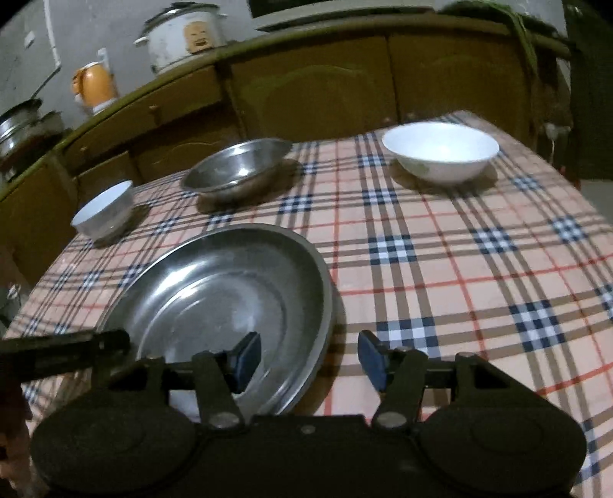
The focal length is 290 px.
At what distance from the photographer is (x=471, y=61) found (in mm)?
434

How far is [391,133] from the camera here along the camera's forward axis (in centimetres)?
33.9

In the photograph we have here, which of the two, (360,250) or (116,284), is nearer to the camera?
(360,250)

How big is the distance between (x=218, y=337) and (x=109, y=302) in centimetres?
19.6

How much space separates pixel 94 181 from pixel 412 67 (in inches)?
41.14

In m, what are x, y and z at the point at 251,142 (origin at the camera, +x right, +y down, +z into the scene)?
(-0.090, -0.202, 0.419)

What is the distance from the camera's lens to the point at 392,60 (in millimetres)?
481

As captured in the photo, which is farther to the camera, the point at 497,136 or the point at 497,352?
the point at 497,136

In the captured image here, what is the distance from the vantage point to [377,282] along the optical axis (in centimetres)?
21.8

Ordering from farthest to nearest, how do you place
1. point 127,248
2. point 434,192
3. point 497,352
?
1. point 127,248
2. point 434,192
3. point 497,352

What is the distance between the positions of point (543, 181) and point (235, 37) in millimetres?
1130

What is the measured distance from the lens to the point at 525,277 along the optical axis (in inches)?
7.14

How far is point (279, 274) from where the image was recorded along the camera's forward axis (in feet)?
0.683

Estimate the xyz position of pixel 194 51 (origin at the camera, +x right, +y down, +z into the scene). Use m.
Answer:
(-0.338, -0.652, 0.620)

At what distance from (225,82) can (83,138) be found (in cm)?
55.9

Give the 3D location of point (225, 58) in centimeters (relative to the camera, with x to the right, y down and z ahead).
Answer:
(-19.2, -49.2, 51.1)

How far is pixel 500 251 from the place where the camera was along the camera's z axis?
0.209 metres

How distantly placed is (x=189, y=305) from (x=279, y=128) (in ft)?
1.823

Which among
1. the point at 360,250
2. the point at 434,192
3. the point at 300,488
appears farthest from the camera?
the point at 434,192

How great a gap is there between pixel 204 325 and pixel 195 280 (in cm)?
5.0

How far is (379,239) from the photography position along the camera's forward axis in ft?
0.850

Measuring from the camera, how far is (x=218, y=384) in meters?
0.071

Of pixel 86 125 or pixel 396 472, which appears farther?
pixel 86 125
